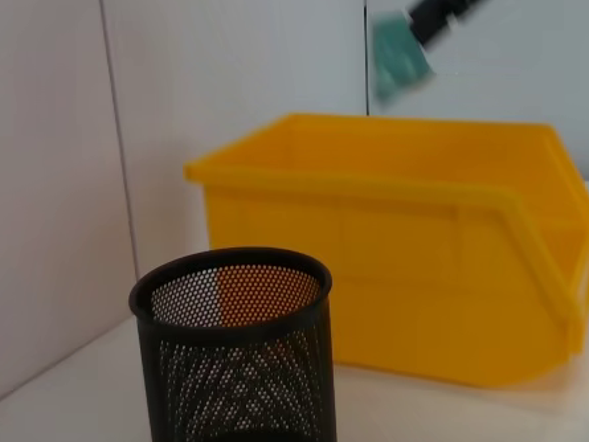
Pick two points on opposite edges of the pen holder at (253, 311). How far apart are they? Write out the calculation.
Actual size: about 7.7 cm
Edges: (145, 388), (333, 380)
Size in pixels = sqrt((333 - 145)^2 + (388 - 380)^2) = 188 px
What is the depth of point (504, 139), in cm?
50.6
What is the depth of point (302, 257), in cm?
35.4
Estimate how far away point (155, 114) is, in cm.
53.5
